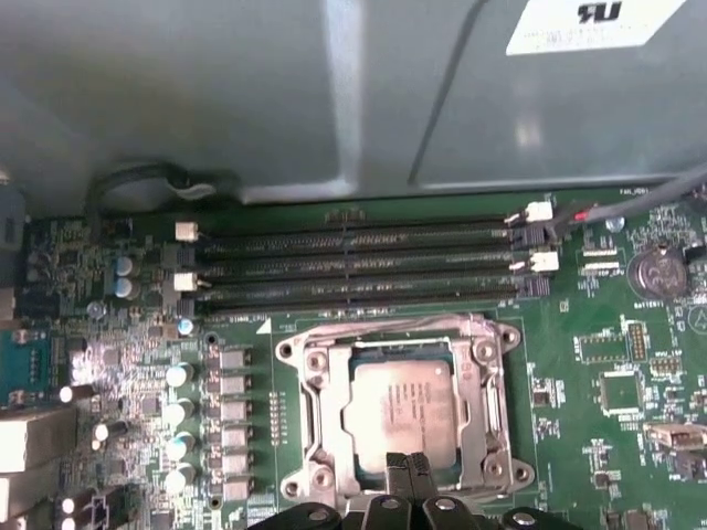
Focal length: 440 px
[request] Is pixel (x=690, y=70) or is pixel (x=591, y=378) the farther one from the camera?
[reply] Pixel (x=591, y=378)
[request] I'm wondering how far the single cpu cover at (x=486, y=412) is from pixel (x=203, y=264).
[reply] 130 mm
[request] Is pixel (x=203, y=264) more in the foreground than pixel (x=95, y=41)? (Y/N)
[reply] N
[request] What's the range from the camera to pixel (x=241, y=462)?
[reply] 172 mm
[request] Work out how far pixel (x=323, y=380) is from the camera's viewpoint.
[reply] 179 mm
